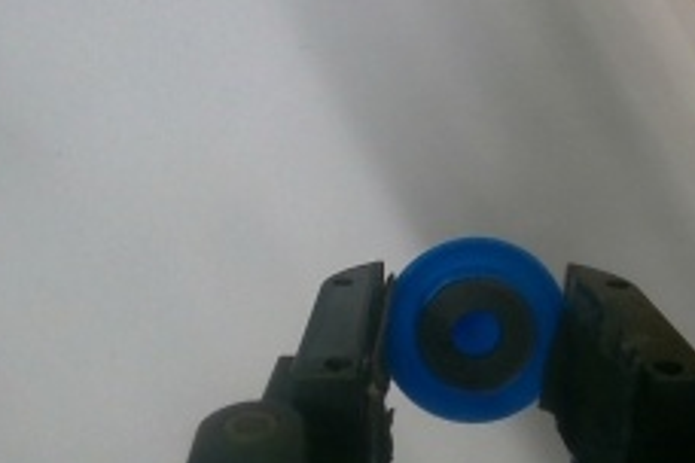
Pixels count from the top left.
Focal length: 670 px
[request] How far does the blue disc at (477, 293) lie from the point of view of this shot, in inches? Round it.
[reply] 3 inches from the camera.
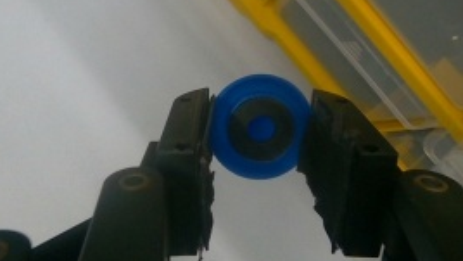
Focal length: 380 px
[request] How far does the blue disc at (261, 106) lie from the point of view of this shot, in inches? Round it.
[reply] 3 inches from the camera.
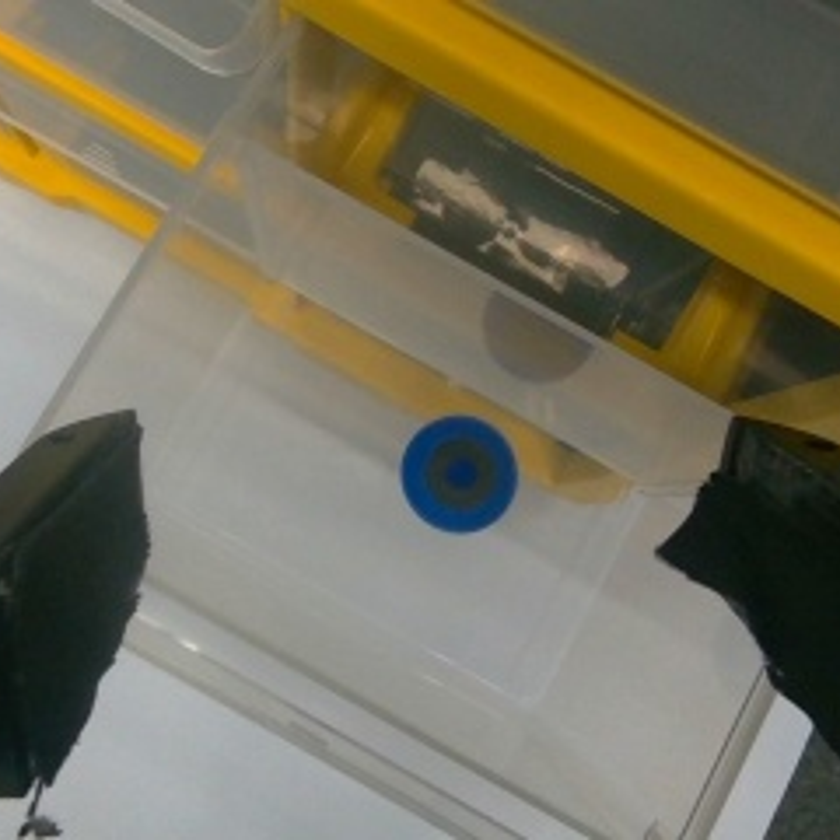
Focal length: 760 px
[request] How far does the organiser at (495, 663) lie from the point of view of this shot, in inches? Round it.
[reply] 12 inches from the camera.
